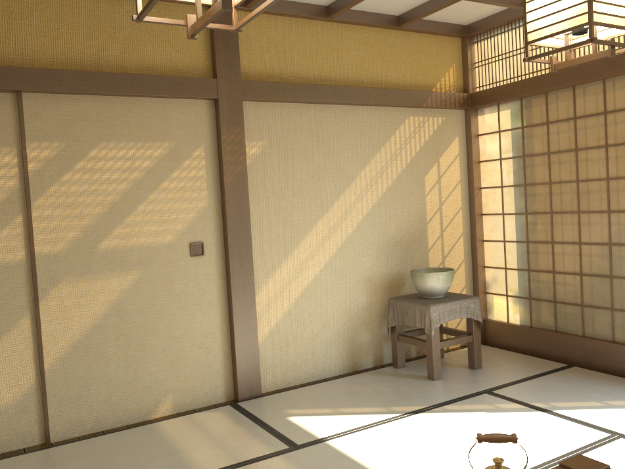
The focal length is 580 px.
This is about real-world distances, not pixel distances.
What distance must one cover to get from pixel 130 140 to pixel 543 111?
3322mm

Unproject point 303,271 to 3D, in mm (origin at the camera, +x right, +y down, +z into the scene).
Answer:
(-68, 296, 4654)

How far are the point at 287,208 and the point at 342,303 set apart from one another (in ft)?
3.07

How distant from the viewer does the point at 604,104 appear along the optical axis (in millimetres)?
4397

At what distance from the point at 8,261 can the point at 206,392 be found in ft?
5.30

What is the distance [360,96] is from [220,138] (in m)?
1.31

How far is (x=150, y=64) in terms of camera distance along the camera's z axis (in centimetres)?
402

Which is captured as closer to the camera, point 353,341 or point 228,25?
point 228,25

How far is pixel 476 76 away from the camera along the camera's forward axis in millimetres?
5467

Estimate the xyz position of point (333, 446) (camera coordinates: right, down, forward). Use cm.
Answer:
(12, 124, 341)

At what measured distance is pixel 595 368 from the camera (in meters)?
4.59

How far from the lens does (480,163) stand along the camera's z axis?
551 cm

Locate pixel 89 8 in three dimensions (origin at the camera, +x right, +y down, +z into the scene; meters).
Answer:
(-1.47, -1.48, 3.81)

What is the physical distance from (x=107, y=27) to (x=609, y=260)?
401 cm

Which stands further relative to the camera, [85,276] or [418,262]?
[418,262]

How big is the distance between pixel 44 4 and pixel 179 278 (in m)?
1.98

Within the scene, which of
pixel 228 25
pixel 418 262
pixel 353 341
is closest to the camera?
pixel 228 25

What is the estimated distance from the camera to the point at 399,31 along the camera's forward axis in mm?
5108

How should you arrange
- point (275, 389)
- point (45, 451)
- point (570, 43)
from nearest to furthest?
point (570, 43) → point (45, 451) → point (275, 389)

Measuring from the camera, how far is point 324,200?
474 centimetres

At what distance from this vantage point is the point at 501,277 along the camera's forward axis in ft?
17.7

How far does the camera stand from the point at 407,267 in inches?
204

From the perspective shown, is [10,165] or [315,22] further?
[315,22]
